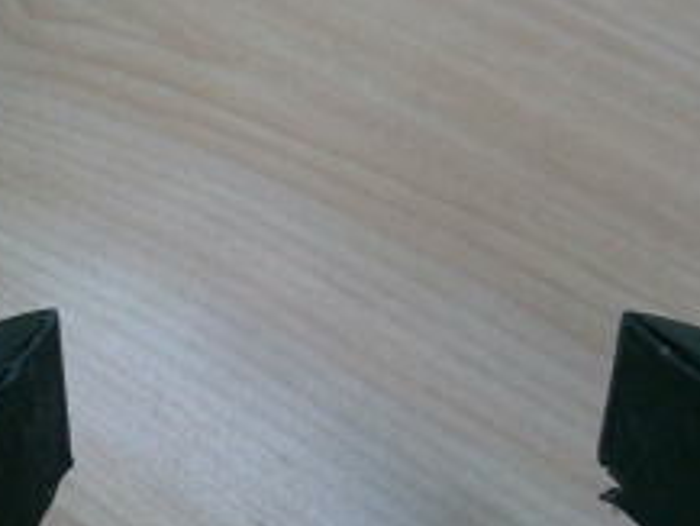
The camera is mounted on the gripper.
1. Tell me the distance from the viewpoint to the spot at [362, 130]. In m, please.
0.196 m.
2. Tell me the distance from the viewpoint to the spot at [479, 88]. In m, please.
0.207 m.
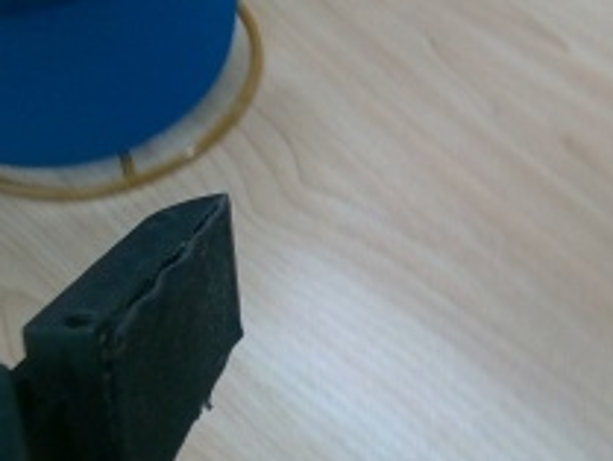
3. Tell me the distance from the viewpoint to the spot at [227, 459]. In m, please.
0.242 m.
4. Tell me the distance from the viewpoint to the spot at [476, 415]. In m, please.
0.238 m.
